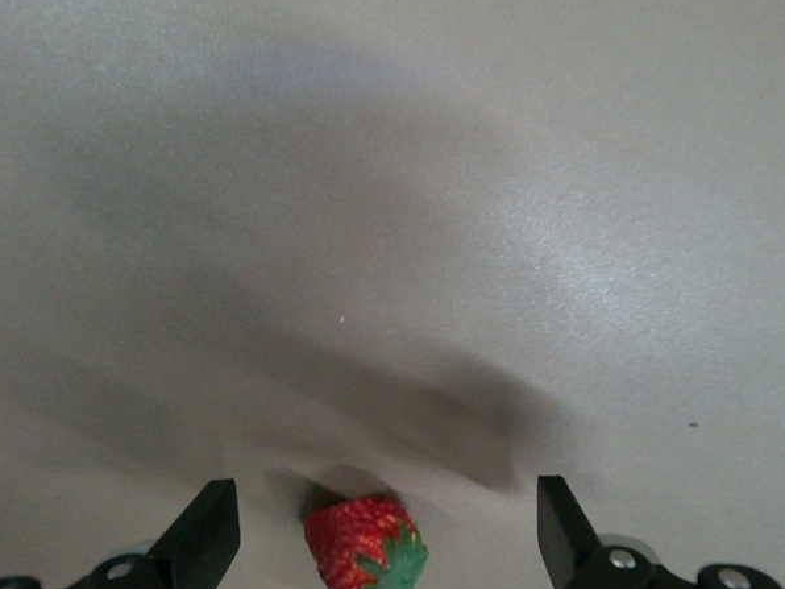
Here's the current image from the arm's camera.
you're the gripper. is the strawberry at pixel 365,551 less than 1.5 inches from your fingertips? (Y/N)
Y.
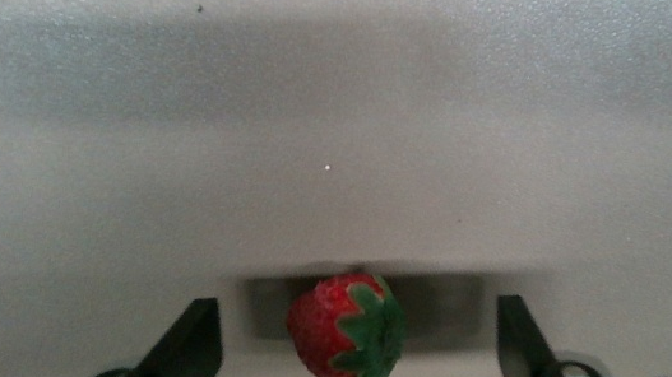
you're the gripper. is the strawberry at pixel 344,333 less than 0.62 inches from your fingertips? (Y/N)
N.
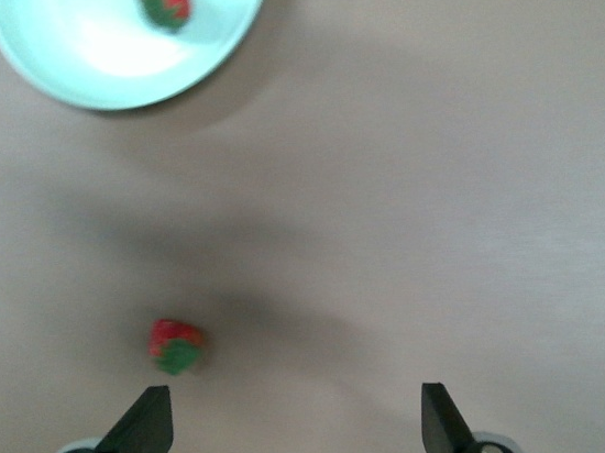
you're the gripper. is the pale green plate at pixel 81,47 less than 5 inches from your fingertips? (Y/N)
N.
